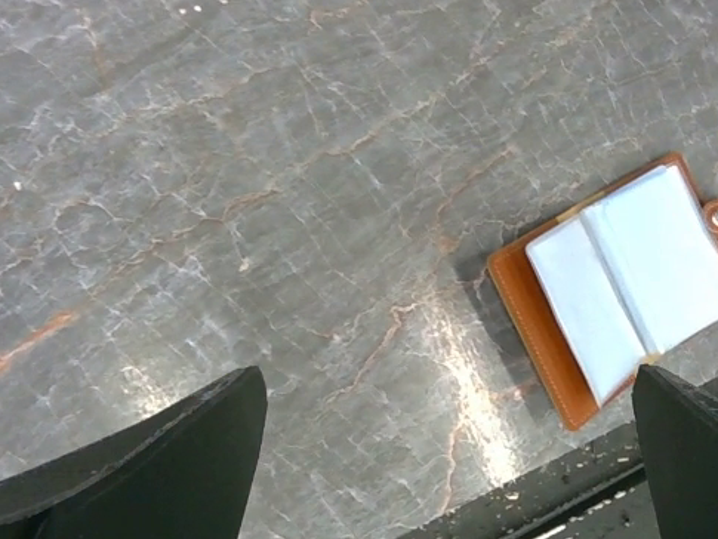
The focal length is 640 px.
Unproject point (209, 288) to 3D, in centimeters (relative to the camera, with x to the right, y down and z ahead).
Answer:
(-7.2, 1.0, 33.1)

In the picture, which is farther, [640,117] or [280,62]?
[640,117]

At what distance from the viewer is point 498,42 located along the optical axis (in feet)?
1.204

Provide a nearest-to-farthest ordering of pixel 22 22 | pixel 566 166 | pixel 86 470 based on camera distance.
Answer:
pixel 86 470, pixel 22 22, pixel 566 166

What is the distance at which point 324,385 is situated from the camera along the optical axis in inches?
13.11

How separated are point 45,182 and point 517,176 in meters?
0.237

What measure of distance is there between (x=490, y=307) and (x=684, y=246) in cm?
12.2

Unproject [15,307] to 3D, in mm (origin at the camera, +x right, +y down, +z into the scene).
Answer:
(-155, 18, 318)

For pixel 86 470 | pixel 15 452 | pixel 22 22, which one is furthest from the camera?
pixel 22 22

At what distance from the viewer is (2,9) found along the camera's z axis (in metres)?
0.332

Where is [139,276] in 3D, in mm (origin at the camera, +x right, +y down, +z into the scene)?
(-103, 4, 327)

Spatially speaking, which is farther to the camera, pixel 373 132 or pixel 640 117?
pixel 640 117

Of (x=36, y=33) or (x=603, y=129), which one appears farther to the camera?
(x=603, y=129)

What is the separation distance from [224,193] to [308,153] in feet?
0.155

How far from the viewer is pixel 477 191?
356 mm

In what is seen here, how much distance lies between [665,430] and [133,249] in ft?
0.888

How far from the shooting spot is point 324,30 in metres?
0.353

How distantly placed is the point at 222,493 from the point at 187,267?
0.218m

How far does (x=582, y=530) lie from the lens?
34.3 cm

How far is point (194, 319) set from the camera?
32.8 cm

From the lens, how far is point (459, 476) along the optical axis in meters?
0.337

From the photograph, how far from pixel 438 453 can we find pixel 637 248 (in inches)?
6.38

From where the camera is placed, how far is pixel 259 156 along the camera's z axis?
1.119 feet
